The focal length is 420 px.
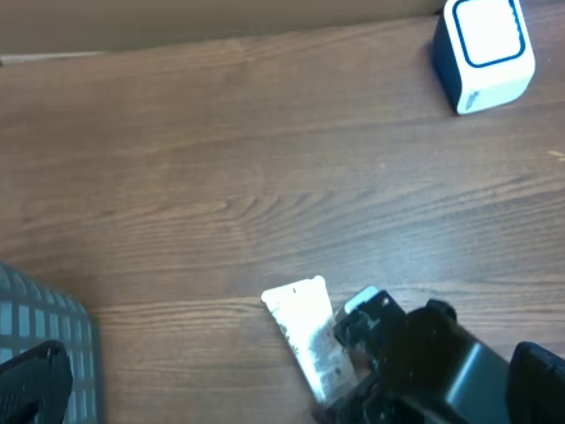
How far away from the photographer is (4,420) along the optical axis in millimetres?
73

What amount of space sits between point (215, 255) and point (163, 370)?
14.3cm

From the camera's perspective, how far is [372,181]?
20.45 inches

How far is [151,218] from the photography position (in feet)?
1.742

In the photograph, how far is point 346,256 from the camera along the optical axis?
49.1 centimetres

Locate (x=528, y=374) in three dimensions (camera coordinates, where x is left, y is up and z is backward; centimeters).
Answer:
(-4.8, -3.2, -8.0)

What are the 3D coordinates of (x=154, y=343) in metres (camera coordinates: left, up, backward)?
(0.148, -0.153, -0.479)

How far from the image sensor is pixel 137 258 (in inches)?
20.28

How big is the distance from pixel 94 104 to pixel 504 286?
58.8 cm

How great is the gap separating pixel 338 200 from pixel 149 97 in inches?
12.13

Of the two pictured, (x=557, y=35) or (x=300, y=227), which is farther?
(x=557, y=35)

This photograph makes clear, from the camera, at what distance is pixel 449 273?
47.3 cm

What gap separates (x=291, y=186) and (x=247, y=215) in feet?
0.217

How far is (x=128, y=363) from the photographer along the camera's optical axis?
1.556ft

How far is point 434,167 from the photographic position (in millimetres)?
518

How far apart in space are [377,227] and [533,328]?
0.654ft

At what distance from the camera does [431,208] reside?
1.643 feet

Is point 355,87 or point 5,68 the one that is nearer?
point 355,87

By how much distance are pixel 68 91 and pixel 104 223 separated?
0.223 m

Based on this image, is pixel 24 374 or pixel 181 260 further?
pixel 181 260

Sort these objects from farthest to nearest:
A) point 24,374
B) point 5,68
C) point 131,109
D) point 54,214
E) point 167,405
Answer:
point 5,68, point 131,109, point 54,214, point 167,405, point 24,374

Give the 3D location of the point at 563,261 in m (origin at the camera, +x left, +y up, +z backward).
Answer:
(-0.318, -0.057, -0.466)

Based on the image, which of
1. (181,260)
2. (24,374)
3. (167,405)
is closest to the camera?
(24,374)
